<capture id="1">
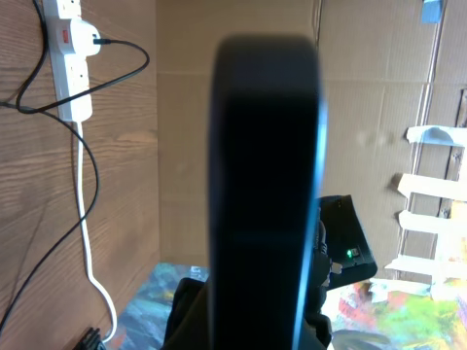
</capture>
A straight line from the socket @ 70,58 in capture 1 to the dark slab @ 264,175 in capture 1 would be 54 cm long.
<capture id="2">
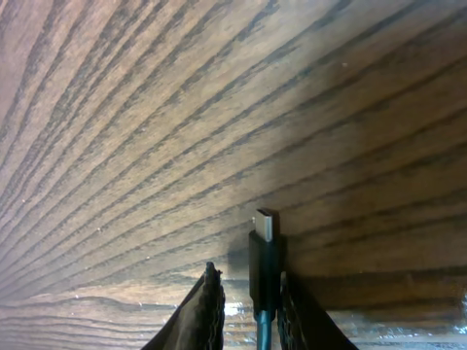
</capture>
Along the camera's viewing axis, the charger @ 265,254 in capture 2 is 9 cm out.
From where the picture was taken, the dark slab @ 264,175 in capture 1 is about 5 cm away.
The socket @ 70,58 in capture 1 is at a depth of 48 cm.
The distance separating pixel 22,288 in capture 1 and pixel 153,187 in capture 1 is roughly 51 cm.
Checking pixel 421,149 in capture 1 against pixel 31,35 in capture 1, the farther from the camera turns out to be pixel 421,149 in capture 1.
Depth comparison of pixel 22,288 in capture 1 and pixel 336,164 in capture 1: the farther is pixel 336,164 in capture 1.
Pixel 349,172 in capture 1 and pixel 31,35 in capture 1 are 80 cm apart.
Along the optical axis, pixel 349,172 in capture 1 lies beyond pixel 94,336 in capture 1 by 29 cm.
